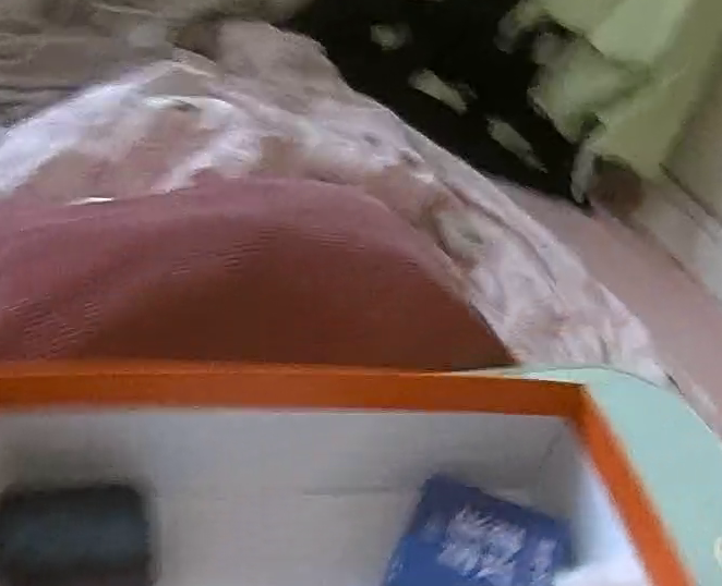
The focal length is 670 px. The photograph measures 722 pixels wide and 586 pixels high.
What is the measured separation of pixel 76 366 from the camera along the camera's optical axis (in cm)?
22.8

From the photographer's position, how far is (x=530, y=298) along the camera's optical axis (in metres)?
0.72

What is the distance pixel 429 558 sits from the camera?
9.22 inches

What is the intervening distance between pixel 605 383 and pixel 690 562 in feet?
0.43

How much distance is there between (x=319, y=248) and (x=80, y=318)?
0.421 ft

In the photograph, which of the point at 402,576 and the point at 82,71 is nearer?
the point at 402,576

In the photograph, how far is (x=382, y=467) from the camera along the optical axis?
0.27 m

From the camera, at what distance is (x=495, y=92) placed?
1.24 metres

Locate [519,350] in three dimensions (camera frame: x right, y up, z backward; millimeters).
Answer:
(158, -54, -657)

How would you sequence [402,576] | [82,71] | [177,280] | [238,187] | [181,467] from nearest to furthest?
[402,576]
[181,467]
[177,280]
[238,187]
[82,71]

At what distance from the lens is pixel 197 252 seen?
1.090ft

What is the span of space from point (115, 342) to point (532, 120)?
41.98 inches

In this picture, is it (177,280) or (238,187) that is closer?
(177,280)

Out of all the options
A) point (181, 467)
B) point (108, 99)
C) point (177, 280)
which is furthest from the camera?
point (108, 99)

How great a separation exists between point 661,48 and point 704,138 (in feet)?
0.65

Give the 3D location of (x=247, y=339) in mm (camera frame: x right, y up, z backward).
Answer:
(-54, -21, -316)

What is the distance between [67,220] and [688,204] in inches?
39.79

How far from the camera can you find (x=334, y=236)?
1.211 ft

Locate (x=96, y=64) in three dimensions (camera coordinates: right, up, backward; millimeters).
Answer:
(-400, 373, -949)

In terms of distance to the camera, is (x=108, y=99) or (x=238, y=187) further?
(x=108, y=99)

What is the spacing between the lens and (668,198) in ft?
3.60

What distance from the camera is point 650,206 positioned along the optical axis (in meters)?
1.13

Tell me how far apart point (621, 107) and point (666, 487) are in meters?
0.82
